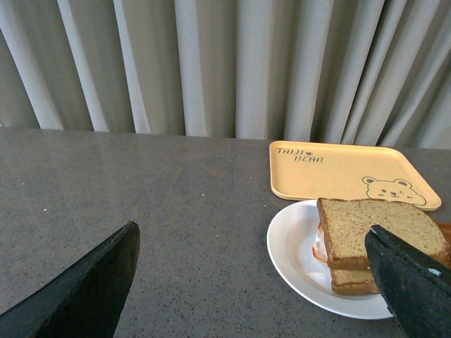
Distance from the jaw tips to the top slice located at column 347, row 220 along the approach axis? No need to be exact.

0.21 meters

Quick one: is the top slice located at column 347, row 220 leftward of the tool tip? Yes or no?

no

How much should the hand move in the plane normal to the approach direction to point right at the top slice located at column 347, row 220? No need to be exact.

right: 0.15 meters, down: 0.17 meters

